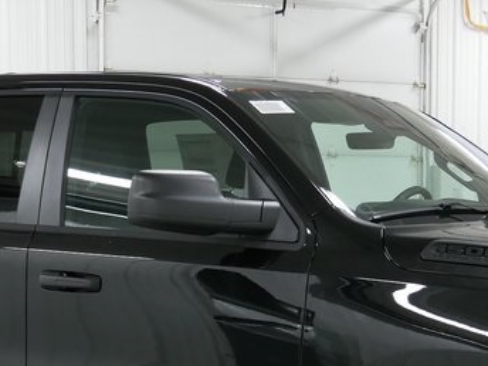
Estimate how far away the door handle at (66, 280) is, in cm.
479.1
